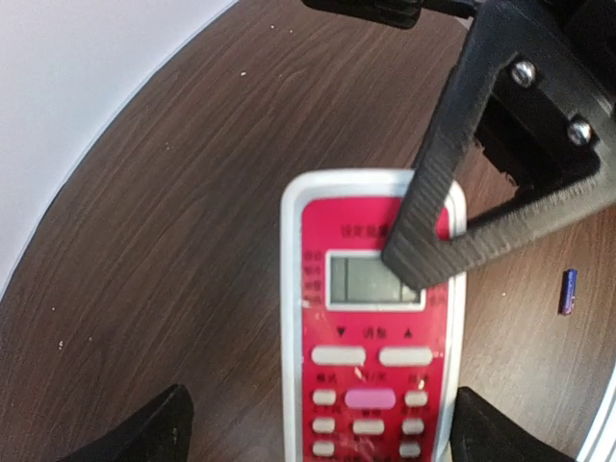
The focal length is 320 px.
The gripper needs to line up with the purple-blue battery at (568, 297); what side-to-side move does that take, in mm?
It comes to 229 mm to the right.
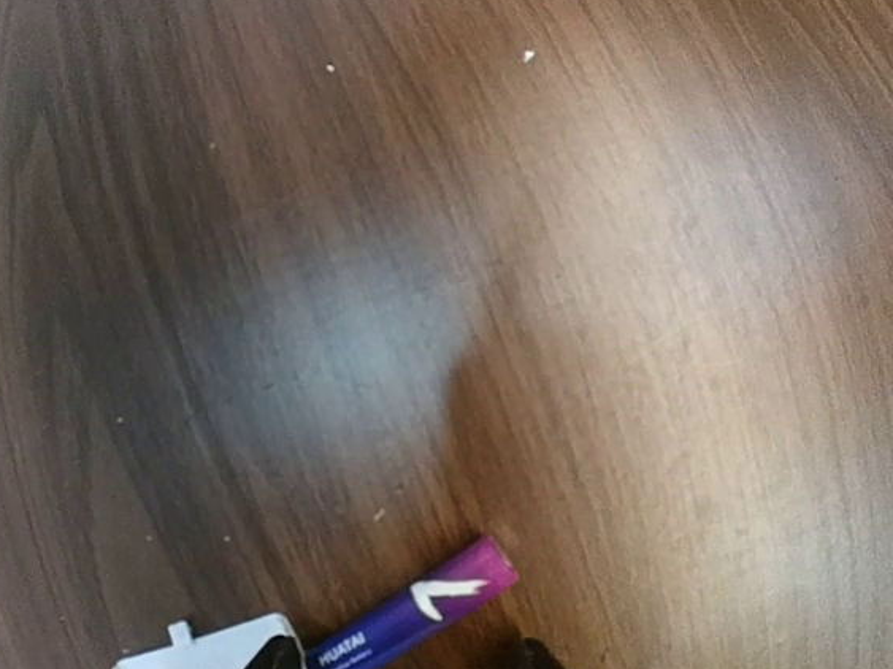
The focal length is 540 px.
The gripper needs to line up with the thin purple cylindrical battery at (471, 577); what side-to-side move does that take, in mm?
It comes to 12 mm to the right.
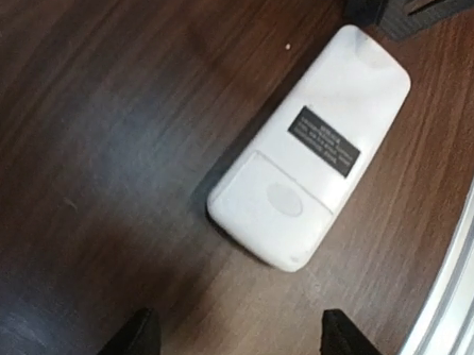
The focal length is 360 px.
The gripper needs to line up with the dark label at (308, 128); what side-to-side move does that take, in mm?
It comes to 32 mm to the right.
